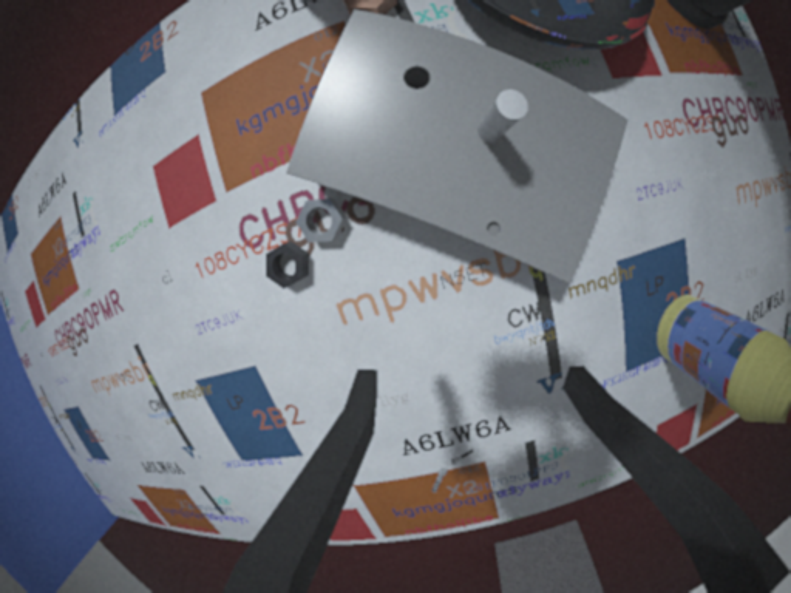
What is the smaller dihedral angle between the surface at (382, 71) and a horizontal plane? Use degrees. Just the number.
0
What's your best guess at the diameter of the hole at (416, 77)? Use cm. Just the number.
1.3
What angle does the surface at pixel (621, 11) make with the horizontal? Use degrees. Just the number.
42
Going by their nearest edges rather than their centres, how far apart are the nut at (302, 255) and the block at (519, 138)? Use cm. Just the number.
4.3
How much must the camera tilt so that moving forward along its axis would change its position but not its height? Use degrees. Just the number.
74
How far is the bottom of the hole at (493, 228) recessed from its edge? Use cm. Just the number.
0.4
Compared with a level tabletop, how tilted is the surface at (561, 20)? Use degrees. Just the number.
3
